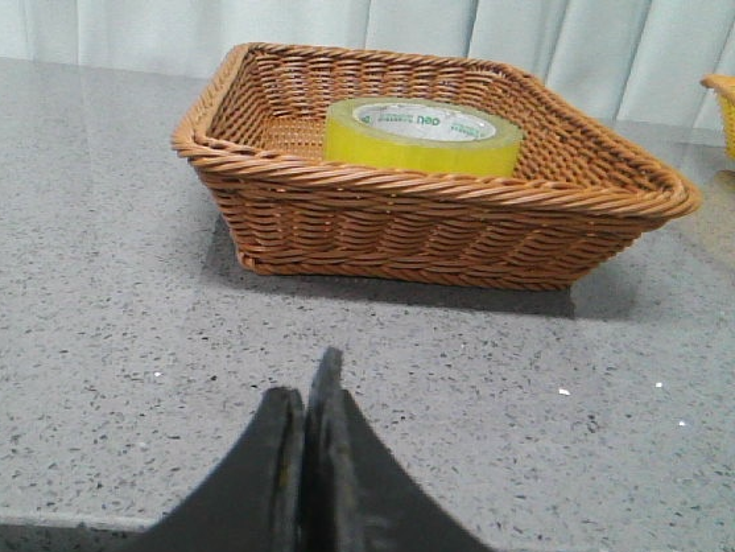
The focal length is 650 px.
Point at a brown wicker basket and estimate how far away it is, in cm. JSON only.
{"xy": [583, 192], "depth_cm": 27.2}
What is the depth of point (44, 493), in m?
0.19
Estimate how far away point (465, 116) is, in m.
0.39
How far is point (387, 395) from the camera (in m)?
0.24
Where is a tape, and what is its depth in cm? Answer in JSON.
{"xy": [375, 141], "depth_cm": 32.7}
